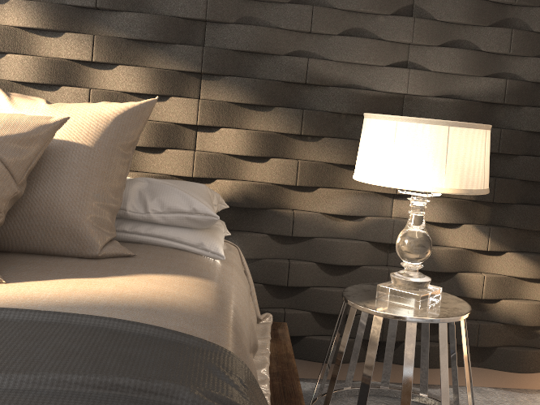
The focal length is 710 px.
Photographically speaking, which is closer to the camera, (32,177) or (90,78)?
(32,177)

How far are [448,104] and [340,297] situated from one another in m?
0.88

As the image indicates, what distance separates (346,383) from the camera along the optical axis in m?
2.80

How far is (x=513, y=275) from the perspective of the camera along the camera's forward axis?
2.88m

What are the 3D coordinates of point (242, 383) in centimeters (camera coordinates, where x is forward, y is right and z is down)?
(138, -5, 34)

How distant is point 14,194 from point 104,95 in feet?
2.94

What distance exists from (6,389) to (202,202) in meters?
1.26

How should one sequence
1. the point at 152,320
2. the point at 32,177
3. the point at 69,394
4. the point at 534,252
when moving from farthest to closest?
the point at 534,252
the point at 32,177
the point at 152,320
the point at 69,394

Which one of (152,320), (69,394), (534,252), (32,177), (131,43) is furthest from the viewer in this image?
(534,252)

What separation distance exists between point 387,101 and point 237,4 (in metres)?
0.69

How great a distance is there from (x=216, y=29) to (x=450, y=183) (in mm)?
1105

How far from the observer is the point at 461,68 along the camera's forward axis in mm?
2738

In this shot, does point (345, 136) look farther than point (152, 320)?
Yes

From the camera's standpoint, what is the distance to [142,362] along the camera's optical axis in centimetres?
131

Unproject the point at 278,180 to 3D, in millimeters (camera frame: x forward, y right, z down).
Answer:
(2779, 34, -86)

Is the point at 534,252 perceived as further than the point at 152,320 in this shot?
Yes

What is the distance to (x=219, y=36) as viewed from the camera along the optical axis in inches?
107

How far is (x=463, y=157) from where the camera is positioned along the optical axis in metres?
2.20

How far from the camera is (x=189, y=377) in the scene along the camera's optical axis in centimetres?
130

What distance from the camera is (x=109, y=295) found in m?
1.72

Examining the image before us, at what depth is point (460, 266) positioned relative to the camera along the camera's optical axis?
2869 millimetres

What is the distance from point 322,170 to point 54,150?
1.09 meters

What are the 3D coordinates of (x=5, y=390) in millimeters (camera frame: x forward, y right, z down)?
(1128, -398, 282)
